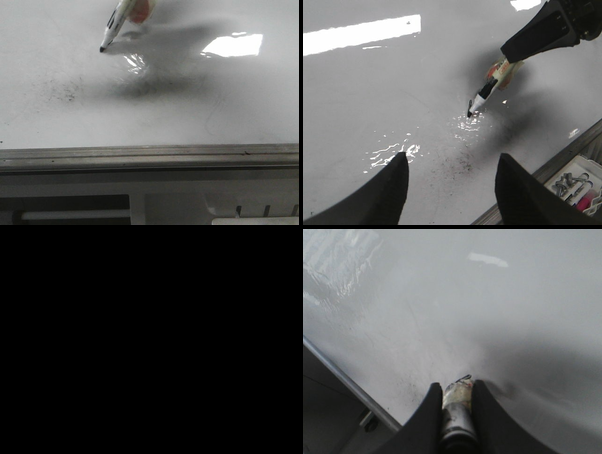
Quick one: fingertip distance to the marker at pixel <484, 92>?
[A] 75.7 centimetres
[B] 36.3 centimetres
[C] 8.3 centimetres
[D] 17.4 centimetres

D

